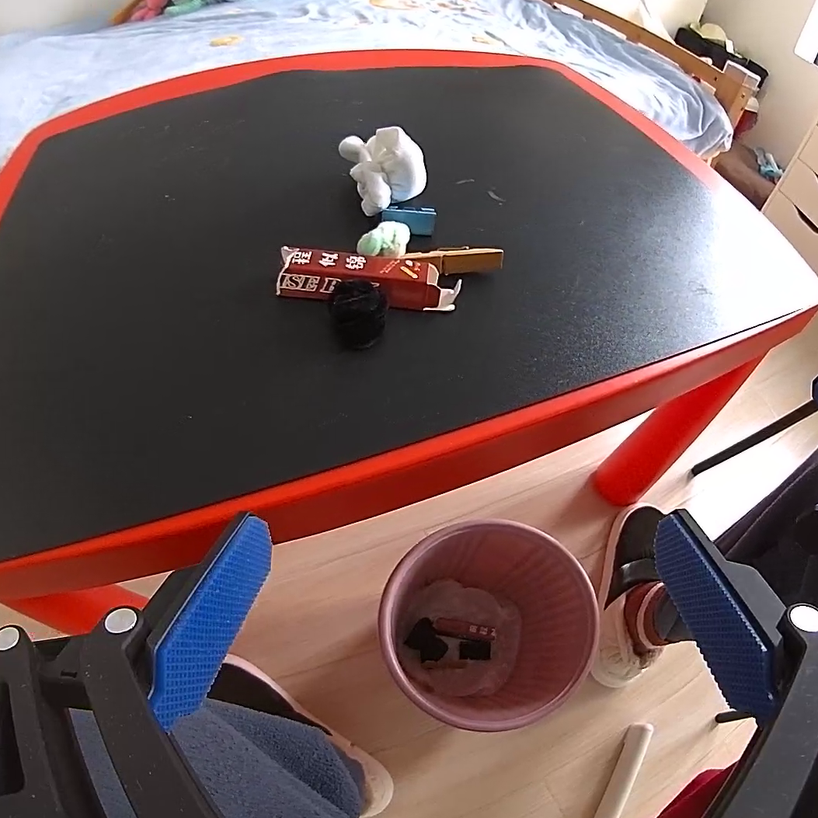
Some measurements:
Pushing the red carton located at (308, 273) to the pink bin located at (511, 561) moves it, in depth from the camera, farther
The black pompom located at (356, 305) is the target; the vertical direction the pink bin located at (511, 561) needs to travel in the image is up.
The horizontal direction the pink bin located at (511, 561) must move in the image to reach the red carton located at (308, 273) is left.
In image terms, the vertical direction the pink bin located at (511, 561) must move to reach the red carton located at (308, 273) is up.
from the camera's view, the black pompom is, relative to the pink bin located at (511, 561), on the left.
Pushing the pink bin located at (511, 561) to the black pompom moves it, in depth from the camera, closer
